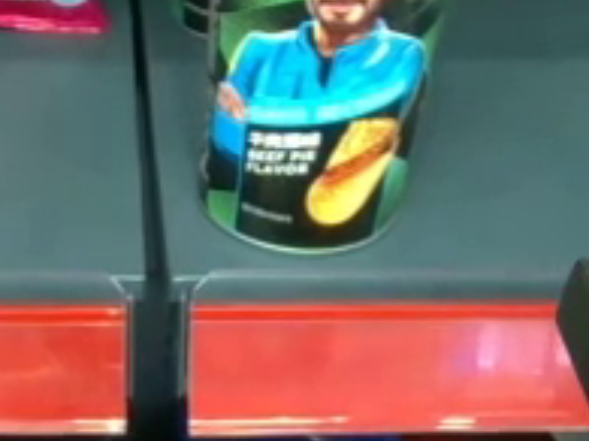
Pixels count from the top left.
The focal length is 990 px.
- Is the teal can located at (336, 19) set back farther from the camera than point (22, 70)?
- No.
- Camera-to-point (22, 4) range, in cm? Write numbers in words.
- Forty centimetres.
- Need the farther of point (412, 86) and point (545, 152) from the camera.
- Point (545, 152).
